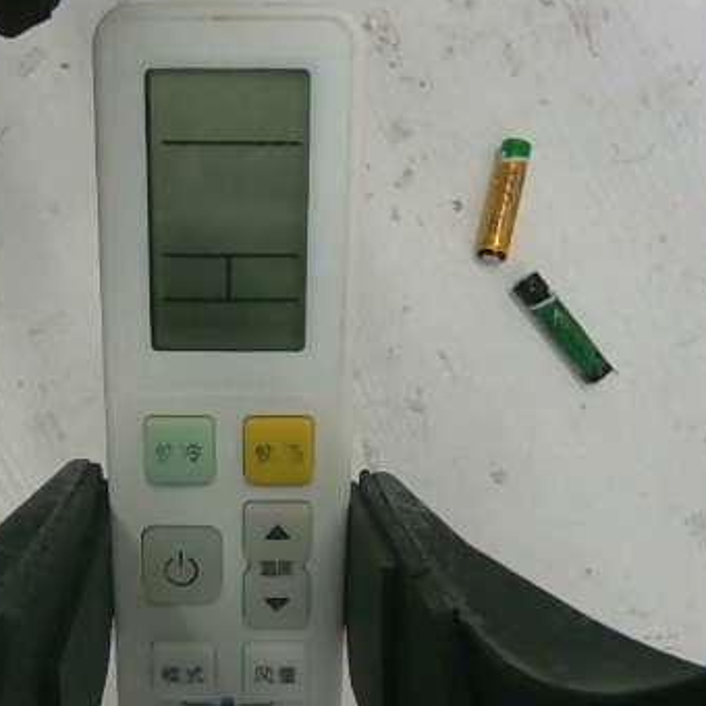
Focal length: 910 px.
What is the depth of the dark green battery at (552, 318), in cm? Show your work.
Physical size ≈ 4.2 cm
Edges: (523, 281), (600, 379)
Apparent size = √((600 - 523)² + (379 - 281)²) = 125 px
Depth = focal length × physical size / apparent size = 910 × 4.2 / 125 = 30.6 cm
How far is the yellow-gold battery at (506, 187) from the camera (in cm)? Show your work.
Physical size ≈ 4.5 cm
Edges: (489, 262), (518, 139)
Apparent size = √((518 - 489)² + (262 - 139)²) = 126 px
Depth = focal length × physical size / apparent size = 910 × 4.5 / 126 = 32.5 cm
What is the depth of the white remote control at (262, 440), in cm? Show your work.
Physical size ≈ 3.3 cm
Edges: (109, 440), (347, 440)
Apparent size = 347 - 109 = 238 px
Depth = focal length × physical size / apparent size = 910 × 3.3 / 238 = 12.6 cm
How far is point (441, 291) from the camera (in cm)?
30.9
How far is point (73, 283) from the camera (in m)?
0.30
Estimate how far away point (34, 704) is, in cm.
9.7
